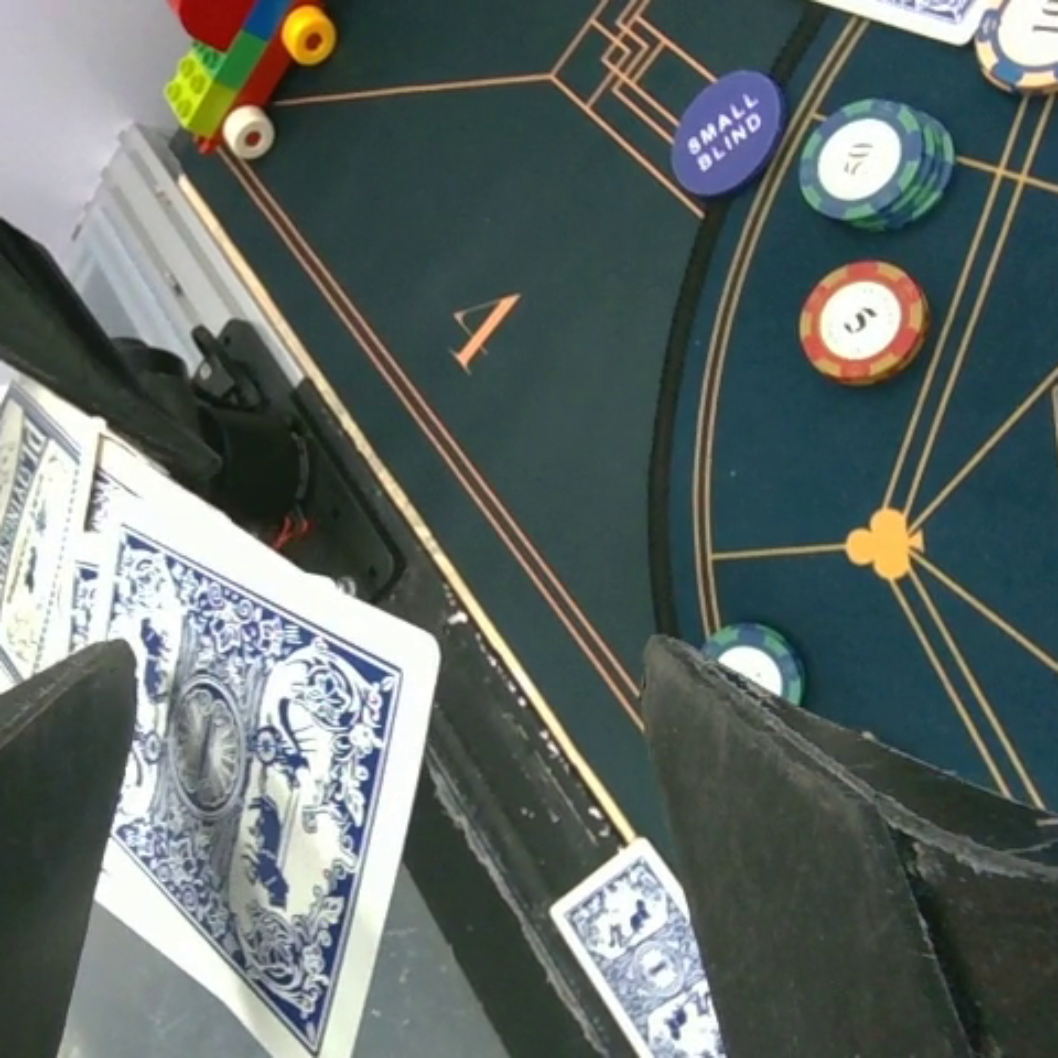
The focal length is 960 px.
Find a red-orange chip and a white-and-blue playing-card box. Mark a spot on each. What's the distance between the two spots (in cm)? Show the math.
Red-orange chip: at (862, 314), depth ≈ 32.6 cm
White-and-blue playing-card box: at (622, 915), depth ≈ 40.1 cm
Offset in the image plane ≈ 24.4 cm
Depth offset = 40.1 - 32.6 = 7.5 cm
Distance = sqrt(offset in the image plane^2 + depth offset^2) = sqrt(24.4^2 + 7.5^2) = 25.5 cm
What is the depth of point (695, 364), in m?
0.382
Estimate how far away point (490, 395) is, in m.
0.451
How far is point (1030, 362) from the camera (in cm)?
30.4
